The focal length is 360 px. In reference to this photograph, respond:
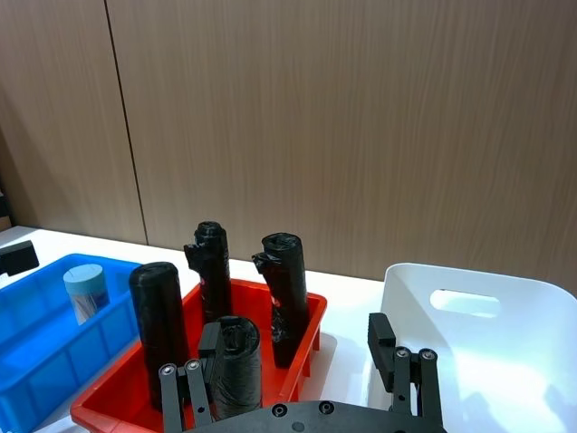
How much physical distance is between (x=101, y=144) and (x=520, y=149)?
722 mm

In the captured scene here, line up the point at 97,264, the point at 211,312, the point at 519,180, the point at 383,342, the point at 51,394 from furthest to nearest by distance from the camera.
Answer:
the point at 97,264 → the point at 519,180 → the point at 211,312 → the point at 51,394 → the point at 383,342

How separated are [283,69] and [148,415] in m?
0.492

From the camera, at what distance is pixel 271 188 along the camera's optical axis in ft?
2.061

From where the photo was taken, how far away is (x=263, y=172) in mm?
621

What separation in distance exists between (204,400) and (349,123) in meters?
0.490

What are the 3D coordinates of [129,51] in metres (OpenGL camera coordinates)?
(-0.276, 0.286, -0.612)

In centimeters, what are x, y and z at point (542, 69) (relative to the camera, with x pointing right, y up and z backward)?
(32.5, 18.9, -45.5)

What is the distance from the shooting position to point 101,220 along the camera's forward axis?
2.533 feet

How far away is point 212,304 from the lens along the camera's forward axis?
18.05 inches

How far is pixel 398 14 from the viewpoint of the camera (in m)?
0.479

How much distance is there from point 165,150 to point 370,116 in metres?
0.375

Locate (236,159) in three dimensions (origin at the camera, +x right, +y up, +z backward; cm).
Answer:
(-9.1, 9.9, -62.7)

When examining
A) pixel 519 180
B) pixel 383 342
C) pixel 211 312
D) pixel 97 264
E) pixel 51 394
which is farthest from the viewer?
pixel 97 264

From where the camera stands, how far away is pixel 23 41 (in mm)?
662

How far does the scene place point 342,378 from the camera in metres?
0.425

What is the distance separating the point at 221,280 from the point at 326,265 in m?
0.253

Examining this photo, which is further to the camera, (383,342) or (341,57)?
(341,57)

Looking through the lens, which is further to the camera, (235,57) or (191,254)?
(235,57)

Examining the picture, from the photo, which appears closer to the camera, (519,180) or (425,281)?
(425,281)

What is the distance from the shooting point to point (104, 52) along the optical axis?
0.624 meters

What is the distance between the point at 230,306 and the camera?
0.474m

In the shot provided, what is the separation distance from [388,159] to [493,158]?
5.74 inches
